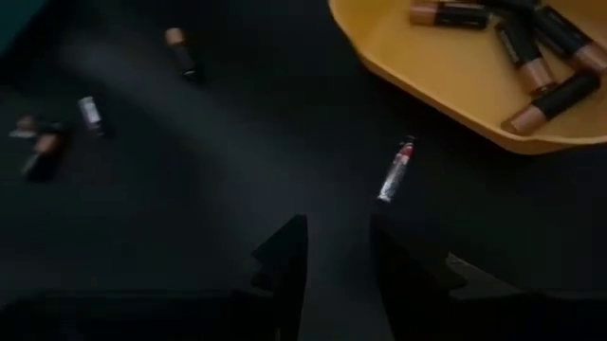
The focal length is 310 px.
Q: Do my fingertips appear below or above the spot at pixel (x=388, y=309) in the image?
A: above
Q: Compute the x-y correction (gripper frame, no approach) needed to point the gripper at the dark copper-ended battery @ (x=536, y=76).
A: right: 119 mm, up: 46 mm
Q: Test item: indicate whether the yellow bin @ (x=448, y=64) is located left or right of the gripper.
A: right
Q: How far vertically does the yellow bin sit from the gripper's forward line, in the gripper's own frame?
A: up: 51 mm
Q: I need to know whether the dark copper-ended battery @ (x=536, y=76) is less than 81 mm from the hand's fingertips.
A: no
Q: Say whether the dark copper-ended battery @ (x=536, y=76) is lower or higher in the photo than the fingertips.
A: higher
